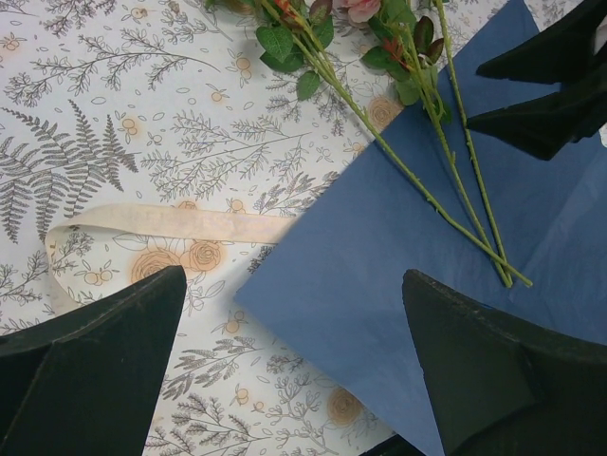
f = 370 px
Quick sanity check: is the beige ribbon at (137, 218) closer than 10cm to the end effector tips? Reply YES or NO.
NO.

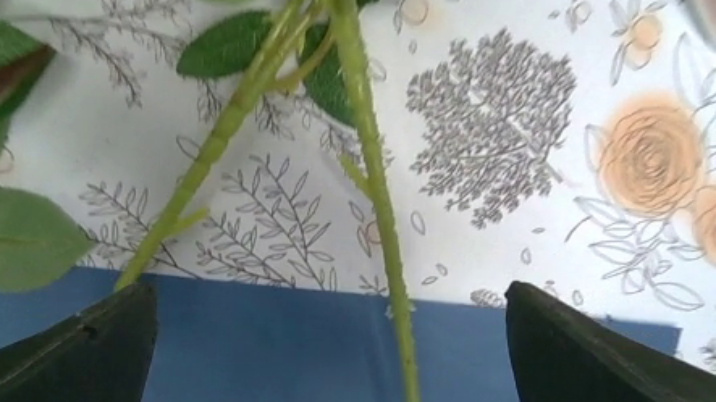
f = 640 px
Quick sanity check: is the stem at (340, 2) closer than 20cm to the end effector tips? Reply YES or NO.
YES.

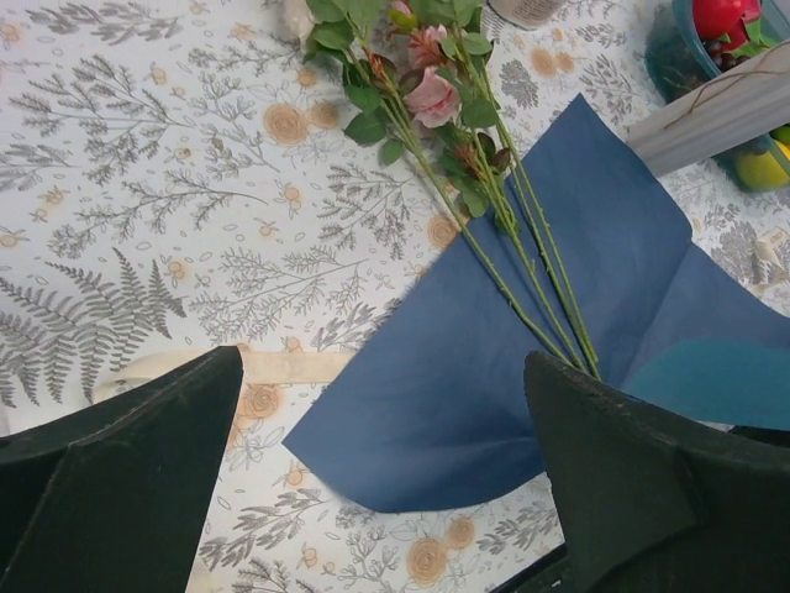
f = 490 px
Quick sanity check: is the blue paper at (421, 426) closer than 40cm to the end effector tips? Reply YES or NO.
YES.

